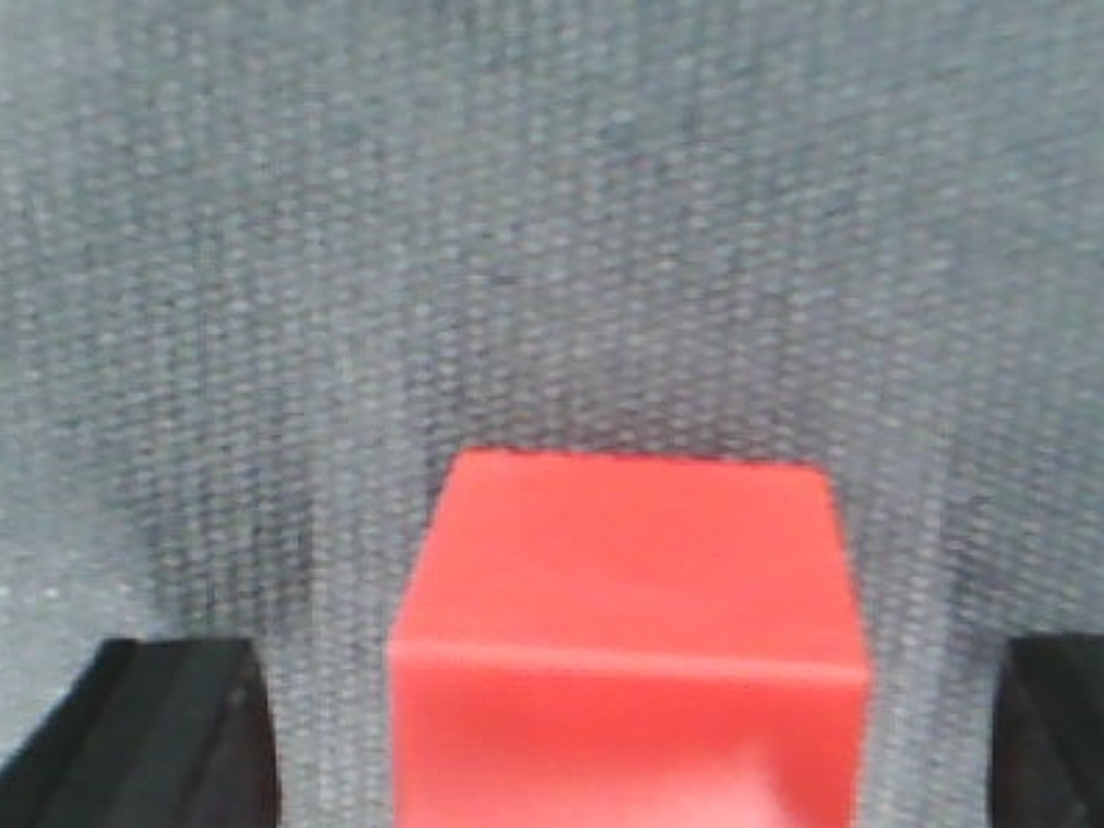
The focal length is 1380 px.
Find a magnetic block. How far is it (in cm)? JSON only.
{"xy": [631, 664], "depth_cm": 9.7}
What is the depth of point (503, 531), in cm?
11.3
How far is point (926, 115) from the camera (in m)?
0.115
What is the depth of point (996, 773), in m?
0.116
